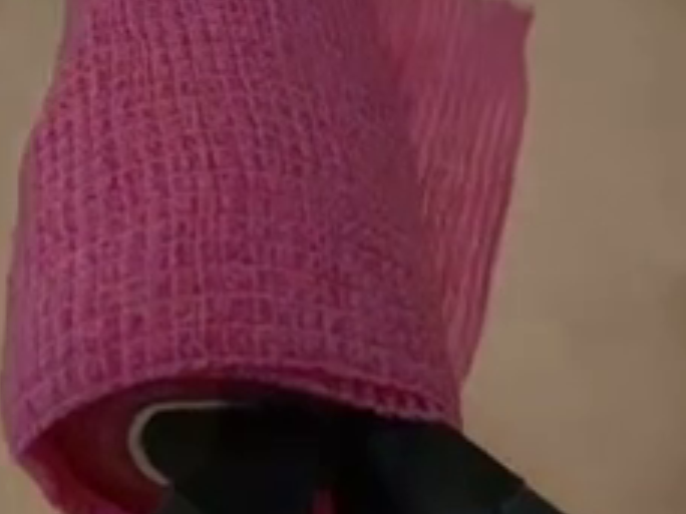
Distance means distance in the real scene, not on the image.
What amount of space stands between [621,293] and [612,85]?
8.8 centimetres

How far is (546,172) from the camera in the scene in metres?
0.33

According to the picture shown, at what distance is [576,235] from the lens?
31.0cm

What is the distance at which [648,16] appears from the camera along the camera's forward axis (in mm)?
362

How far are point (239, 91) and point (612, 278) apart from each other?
0.21m

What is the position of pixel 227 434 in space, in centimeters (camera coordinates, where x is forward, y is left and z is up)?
(8.7, 1.1, -1.6)

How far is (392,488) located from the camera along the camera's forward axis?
0.08 m

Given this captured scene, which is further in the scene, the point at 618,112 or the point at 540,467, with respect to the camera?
the point at 618,112

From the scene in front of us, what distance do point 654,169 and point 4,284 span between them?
0.773ft

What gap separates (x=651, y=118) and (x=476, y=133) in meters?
0.20

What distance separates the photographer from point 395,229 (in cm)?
11.1

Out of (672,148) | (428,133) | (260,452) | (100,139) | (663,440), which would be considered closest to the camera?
(260,452)

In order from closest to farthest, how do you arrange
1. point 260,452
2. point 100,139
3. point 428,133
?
point 260,452 → point 100,139 → point 428,133

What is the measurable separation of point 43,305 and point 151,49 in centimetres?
3.4

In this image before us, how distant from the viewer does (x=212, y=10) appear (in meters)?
0.12

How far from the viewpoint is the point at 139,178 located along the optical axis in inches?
4.05

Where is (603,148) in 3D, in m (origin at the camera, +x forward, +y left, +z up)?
(0.328, -0.083, 0.035)

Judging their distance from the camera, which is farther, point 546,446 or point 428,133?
point 546,446

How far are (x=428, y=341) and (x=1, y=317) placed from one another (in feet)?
0.93

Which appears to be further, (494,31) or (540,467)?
(540,467)

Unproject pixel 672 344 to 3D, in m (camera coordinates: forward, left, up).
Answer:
(0.279, -0.089, -0.024)

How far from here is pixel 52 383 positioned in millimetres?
95

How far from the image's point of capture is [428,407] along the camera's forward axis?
0.10 meters
